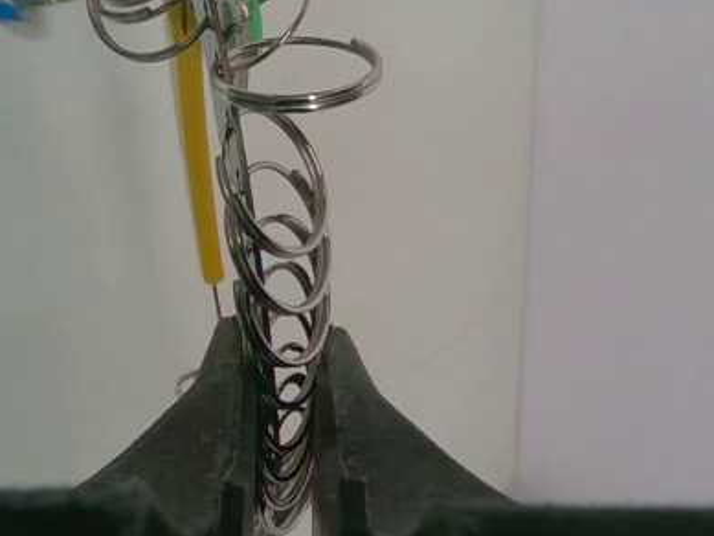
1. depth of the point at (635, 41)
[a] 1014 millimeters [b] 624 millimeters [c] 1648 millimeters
b
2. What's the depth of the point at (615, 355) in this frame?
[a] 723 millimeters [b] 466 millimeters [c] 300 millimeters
a
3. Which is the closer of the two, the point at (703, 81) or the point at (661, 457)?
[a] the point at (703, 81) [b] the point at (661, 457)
a
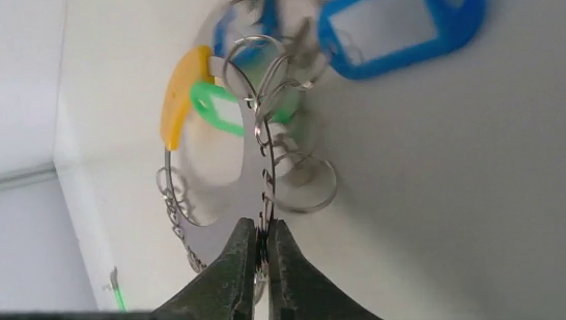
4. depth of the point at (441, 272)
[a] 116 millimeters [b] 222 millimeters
a
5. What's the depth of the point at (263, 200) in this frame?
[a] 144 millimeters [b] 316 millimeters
a
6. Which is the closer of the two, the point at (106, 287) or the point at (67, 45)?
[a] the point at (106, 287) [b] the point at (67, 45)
b
